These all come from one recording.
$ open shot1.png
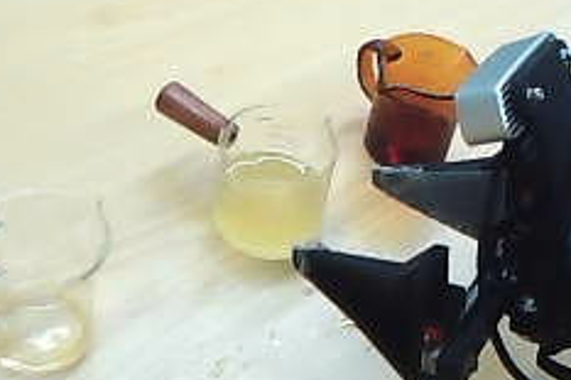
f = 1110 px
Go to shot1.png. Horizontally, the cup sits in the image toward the left.
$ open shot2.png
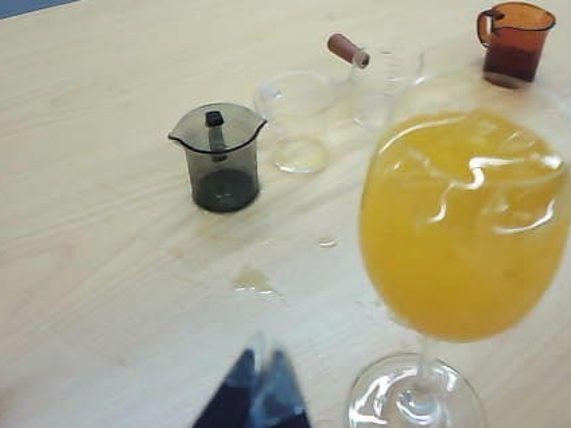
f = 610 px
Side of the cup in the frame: right.
